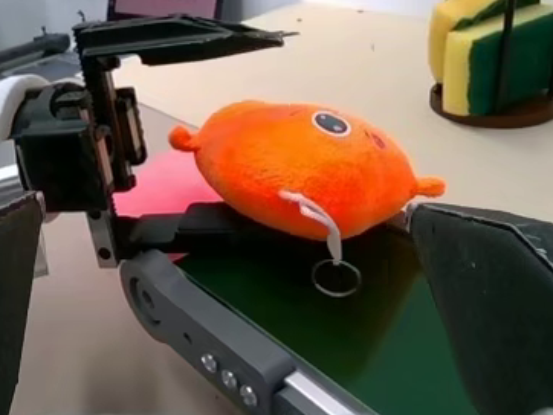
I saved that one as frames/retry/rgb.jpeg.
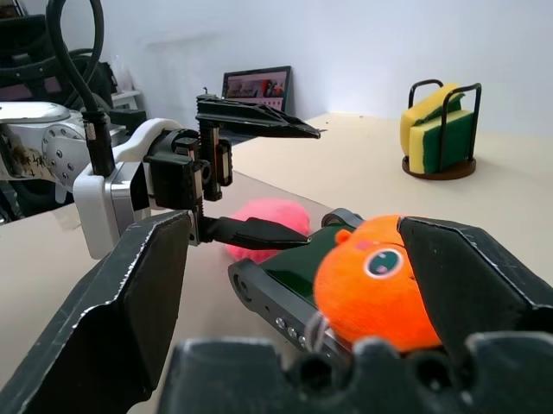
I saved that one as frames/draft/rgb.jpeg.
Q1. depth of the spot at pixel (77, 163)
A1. 25 centimeters

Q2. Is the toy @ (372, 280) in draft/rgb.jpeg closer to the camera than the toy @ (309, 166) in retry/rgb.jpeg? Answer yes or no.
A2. Yes

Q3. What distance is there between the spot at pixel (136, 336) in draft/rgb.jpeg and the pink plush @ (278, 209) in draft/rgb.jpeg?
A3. 30 centimeters

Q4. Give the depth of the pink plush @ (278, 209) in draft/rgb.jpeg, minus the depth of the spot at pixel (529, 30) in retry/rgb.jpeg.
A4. -13 centimeters

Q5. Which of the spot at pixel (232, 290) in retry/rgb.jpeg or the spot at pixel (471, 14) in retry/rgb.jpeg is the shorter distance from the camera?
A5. The spot at pixel (232, 290) in retry/rgb.jpeg

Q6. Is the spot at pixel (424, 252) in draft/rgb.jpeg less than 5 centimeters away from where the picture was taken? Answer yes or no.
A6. No

